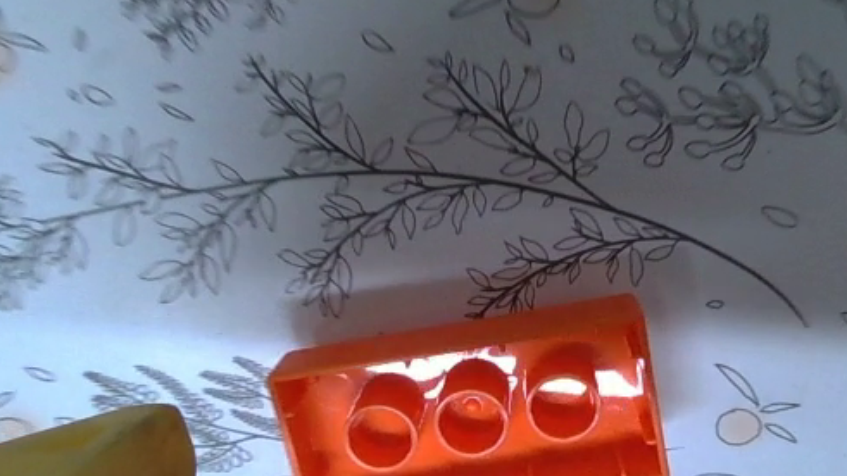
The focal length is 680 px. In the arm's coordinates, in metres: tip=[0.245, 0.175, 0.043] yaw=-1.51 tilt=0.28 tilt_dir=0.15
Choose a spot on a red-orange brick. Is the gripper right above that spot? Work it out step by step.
Red-orange brick: pixel (475, 435)
Where the gripper would land: (527, 362)
Offset right in the image ≈ -0.009 m
Offset up in the image ≈ -0.013 m
Image right, in the arm's axes = (cos(yaw), sin(yaw)) = (cos(-1.51), sin(-1.51)) = (0.061, -0.998)
Image up, in the arm's axes = (-sin(yaw), cos(yaw)) = (0.998, 0.061)
Move = offset right · image right + offset up · image up = -0.009 · (0.061, -0.998) + (-0.013) · (0.998, 0.061) = (-0.014, 0.008) m
New position = tip + move = (0.245, 0.175) + (-0.014, 0.008) = (0.231, 0.183) m
Length of the move = √((-0.014)² + 0.008²) = 0.016 m
Lined up (within 0.02 m)? 0.016 < 0.02, so yes
